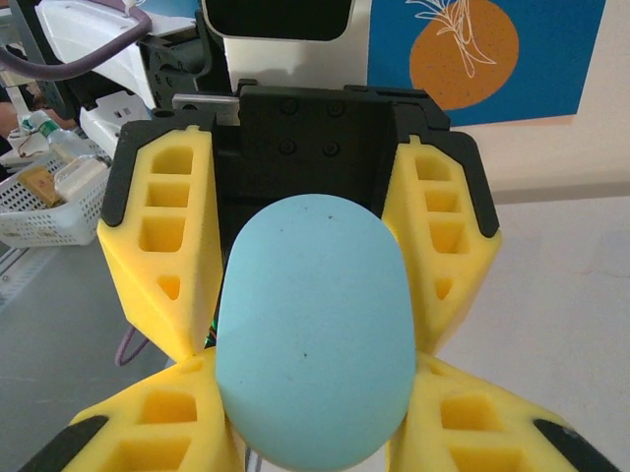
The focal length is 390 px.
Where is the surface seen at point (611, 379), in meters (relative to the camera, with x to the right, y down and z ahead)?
(0.313, 0.151, 0.399)

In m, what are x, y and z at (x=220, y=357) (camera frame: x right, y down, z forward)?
(-0.017, 0.023, 0.072)

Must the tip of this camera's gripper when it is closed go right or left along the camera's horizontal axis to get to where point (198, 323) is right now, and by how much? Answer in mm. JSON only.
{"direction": "left", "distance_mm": 28}

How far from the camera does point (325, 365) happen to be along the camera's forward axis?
0.231ft

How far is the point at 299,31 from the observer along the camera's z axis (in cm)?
11.4

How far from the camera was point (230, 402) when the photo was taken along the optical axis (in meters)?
0.07

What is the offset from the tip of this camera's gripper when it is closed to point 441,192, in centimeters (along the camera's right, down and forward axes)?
(3.6, -4.6, 1.8)

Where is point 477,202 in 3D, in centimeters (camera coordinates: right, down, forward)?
(4.7, -0.9, 11.0)

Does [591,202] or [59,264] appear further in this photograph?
[59,264]

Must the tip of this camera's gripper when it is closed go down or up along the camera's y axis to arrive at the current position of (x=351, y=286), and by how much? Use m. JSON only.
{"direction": "up", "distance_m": 0.024}

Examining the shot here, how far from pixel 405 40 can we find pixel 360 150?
0.53m

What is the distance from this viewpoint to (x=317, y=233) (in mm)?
83

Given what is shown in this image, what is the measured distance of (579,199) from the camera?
0.69 m

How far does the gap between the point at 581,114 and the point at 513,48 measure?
0.17m

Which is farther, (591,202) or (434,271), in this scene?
(591,202)

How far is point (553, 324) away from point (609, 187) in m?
0.39

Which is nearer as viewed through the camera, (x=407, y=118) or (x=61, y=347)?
(x=407, y=118)

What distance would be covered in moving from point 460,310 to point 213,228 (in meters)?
0.07

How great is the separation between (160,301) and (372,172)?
0.09 m

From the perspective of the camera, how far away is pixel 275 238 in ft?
0.27

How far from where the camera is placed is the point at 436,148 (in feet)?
0.40

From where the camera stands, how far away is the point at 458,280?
0.10 meters

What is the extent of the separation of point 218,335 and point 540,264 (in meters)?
0.58

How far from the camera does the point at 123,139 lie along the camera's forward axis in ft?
0.37

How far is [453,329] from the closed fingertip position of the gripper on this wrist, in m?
0.04

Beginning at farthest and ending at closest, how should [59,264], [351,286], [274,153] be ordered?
[59,264], [274,153], [351,286]

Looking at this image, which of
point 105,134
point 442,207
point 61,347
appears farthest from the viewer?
point 61,347
